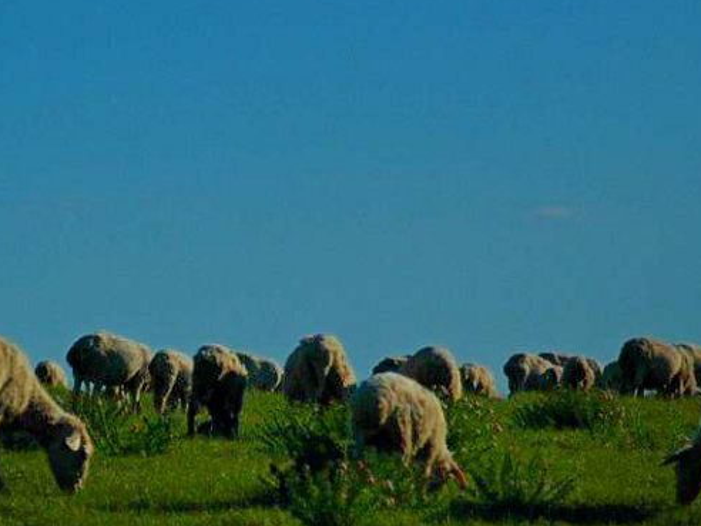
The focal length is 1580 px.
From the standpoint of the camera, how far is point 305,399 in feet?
100

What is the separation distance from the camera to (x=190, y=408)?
3075cm

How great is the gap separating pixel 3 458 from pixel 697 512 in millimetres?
10366

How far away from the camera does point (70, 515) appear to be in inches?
737

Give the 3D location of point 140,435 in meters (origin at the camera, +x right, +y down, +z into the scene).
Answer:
(-3.40, 2.79, 25.50)

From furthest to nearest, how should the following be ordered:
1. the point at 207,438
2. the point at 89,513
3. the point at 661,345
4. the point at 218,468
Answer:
the point at 661,345, the point at 207,438, the point at 218,468, the point at 89,513

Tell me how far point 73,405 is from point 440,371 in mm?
13247

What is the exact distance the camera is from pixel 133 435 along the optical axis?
83.3 feet

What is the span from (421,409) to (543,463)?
4.09 metres

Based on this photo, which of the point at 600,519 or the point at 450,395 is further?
the point at 450,395

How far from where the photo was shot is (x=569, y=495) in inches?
832

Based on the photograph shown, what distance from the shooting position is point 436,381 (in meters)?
39.1

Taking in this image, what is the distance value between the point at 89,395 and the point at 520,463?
348 inches

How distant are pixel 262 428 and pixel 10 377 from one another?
9.16 metres

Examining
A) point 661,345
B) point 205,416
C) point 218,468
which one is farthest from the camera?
point 661,345

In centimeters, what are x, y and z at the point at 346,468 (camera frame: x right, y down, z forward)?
(-4, 236, 1823)

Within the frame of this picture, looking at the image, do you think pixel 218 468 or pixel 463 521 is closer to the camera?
pixel 463 521

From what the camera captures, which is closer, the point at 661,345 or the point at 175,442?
the point at 175,442

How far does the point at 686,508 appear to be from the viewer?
20380mm

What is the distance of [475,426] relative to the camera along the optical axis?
25.7 meters

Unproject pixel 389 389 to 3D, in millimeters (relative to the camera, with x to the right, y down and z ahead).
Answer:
(497, 1619, 20267)

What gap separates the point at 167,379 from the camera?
3386 centimetres

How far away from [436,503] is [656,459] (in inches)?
301
